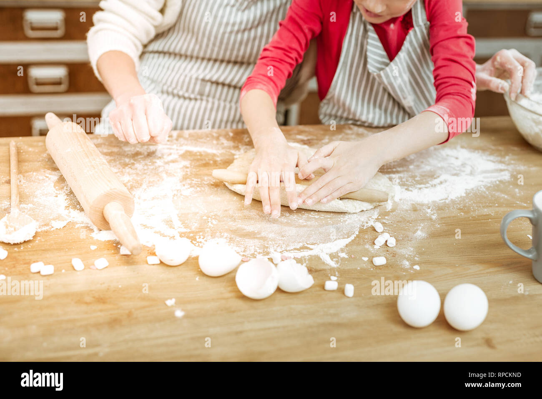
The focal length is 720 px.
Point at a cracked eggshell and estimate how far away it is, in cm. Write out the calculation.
Position in the image: (257, 278)
Edge pixels: (235, 281), (278, 276)
Size in pixels = sqrt((278 - 235)^2 + (281 - 276)^2) = 43 px
Actual size: about 5.0 cm
Distance = focal length * actual size / size in pixels = 720 * 5.0 / 43 = 83.7 cm
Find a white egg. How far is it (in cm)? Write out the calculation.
Position in the image: (465, 306)
Edge pixels: (458, 329), (472, 284)
Size in pixels = sqrt((472 - 458)^2 + (329 - 284)^2) = 47 px
Actual size: about 5.3 cm
Distance = focal length * actual size / size in pixels = 720 * 5.3 / 47 = 81.2 cm
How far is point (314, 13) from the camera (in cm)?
120.2
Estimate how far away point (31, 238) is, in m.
0.896
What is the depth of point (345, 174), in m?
0.999
